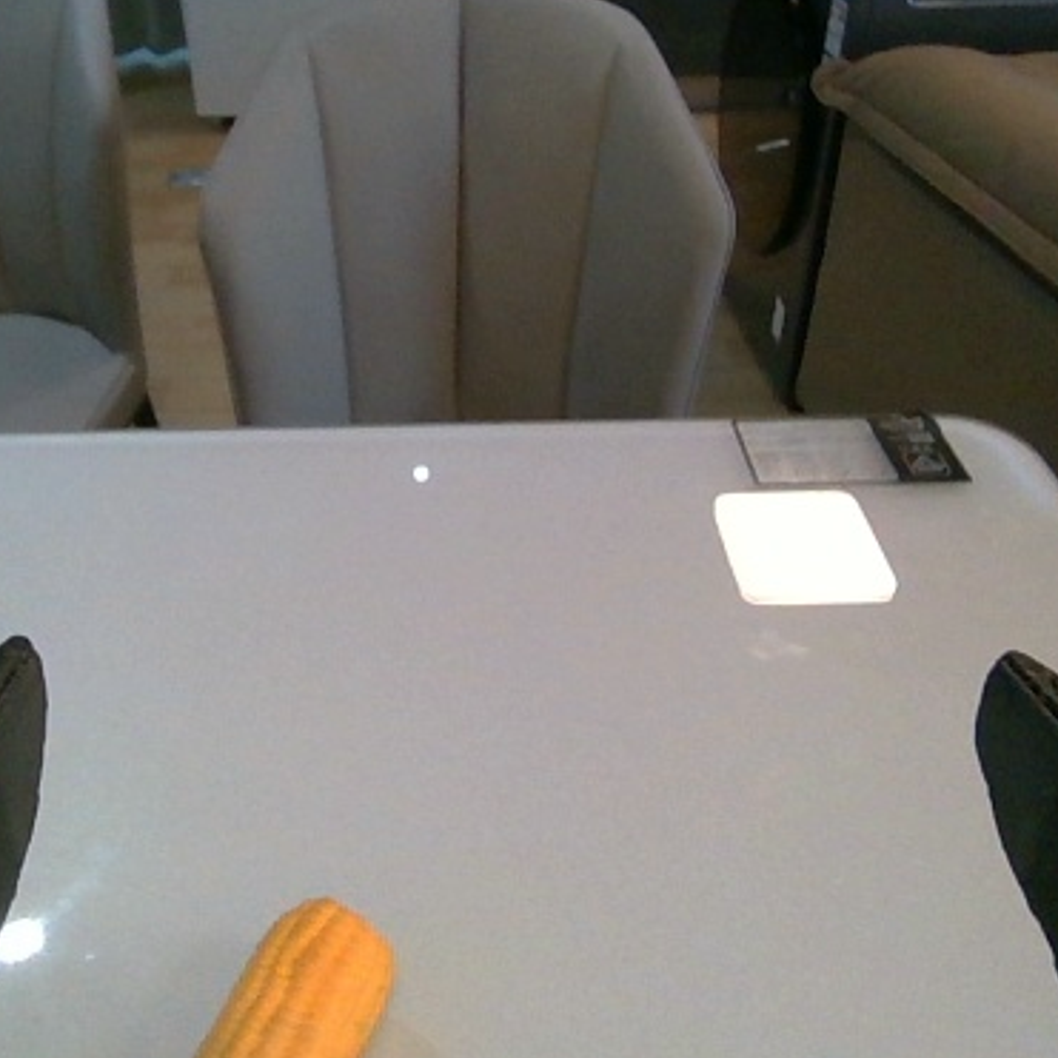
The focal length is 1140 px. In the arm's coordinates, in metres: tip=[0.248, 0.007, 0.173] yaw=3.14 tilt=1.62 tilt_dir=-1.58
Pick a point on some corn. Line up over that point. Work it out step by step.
Corn: pixel (289, 1010)
Going straight down, the gripper lands: below the picture
Offset right in the picture ≈ -0.058 m
Offset up in the picture ≈ 0.165 m
Picture right, in the arm's axes = (cos(yaw), sin(yaw)) = (cos(3.14), sin(3.14)) = (-1.000, 0.002)
Picture up, in the arm's axes = (-sin(yaw), cos(yaw)) = (-0.002, -1.000)
Move = offset right × picture right + offset up × picture up = -0.058 × (-1.000, 0.002) + 0.165 × (-0.002, -1.000) = (0.058, -0.165) m
Goal = tip + move = (0.248, 0.007) + (0.058, -0.165) = (0.306, -0.158) m
Length of the move = √(0.058² + (-0.165)²) = 0.175 m
Already lined up (within 0.02 m)? 0.175 ≥ 0.02, so no
